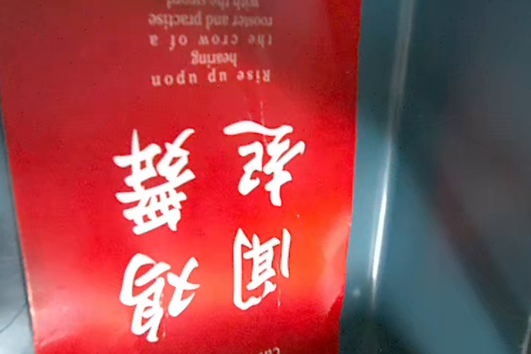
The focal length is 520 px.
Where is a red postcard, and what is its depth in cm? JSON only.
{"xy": [176, 40], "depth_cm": 12.1}
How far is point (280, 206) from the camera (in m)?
0.15
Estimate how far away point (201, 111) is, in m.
0.13
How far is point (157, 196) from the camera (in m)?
0.13
